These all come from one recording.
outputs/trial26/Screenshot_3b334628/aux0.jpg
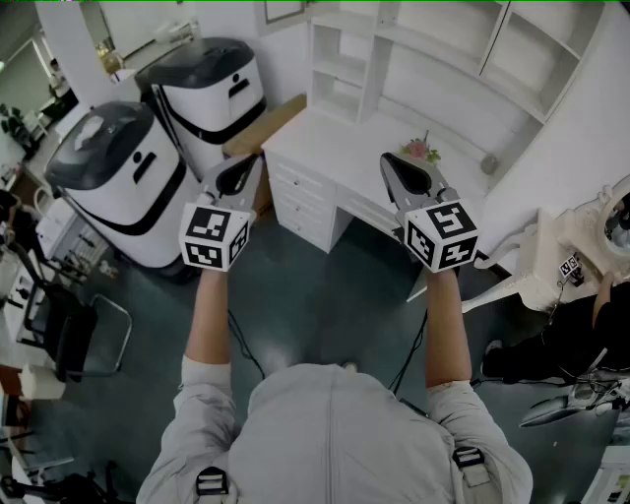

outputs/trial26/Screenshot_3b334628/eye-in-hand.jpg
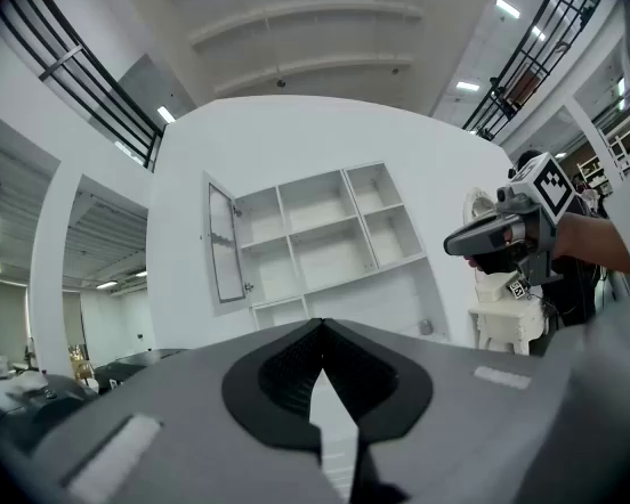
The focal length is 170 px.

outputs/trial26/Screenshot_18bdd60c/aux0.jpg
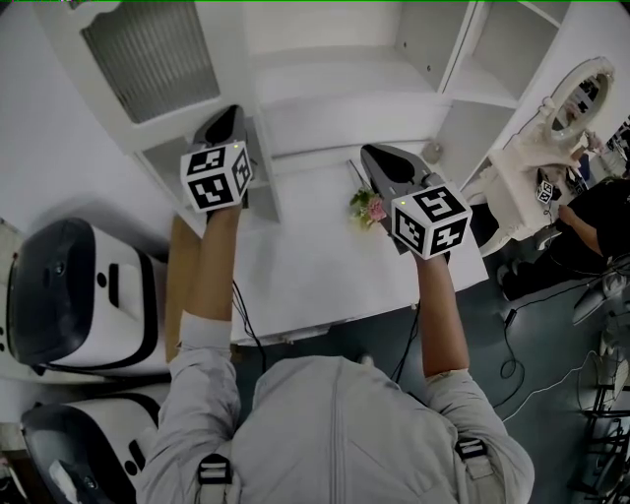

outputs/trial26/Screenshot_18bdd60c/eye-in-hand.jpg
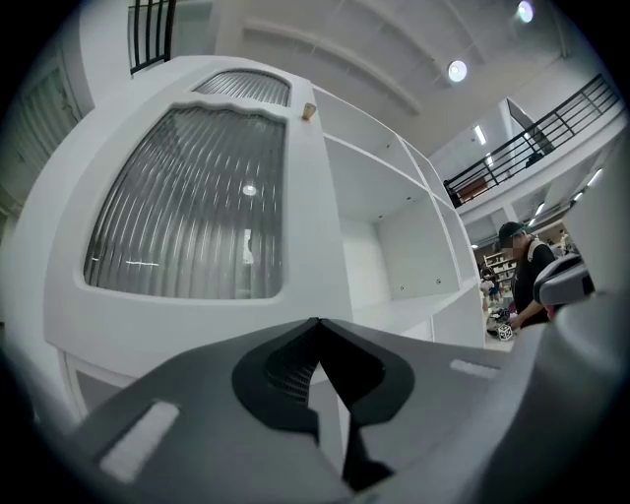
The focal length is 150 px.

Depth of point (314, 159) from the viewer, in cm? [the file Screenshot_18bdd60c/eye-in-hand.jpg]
Depth: 16.3 cm.
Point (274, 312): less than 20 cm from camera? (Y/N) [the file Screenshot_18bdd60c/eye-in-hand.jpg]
Y
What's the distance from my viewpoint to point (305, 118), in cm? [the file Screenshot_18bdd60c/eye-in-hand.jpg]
Point (305, 118) sits about 18.9 cm away.
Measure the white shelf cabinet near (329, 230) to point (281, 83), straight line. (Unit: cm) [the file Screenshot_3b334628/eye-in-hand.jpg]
It's about 386.6 cm.
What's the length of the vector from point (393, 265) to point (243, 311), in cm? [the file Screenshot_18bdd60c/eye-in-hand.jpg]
~51.4 cm
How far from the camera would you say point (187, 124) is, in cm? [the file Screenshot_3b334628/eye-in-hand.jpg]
Roughly 141.4 cm.
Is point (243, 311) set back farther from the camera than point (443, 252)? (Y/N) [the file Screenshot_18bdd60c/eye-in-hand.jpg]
N
